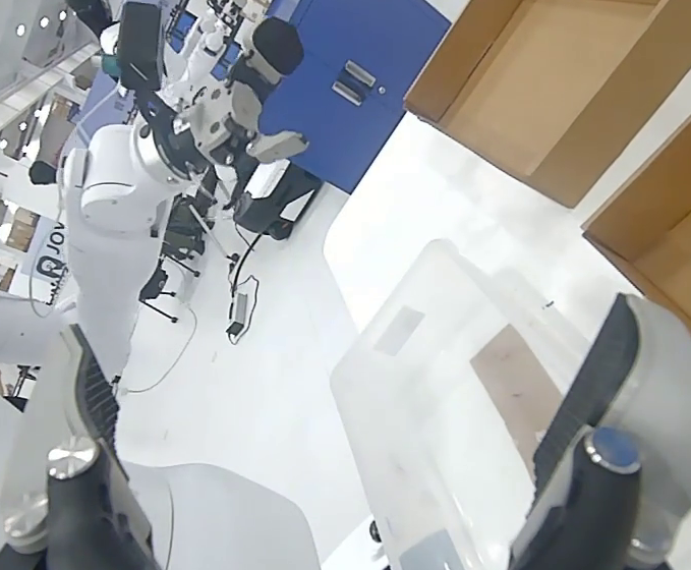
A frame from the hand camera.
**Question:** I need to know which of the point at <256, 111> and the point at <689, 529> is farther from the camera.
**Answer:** It would be the point at <256, 111>.

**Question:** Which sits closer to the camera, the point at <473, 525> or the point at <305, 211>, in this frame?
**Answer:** The point at <473, 525> is in front.

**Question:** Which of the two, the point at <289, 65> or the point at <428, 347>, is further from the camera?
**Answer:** The point at <428, 347>, I'd say.

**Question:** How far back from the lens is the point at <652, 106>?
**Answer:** It's about 437 millimeters away.

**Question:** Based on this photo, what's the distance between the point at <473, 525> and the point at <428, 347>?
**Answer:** Straight line: 186 millimeters.

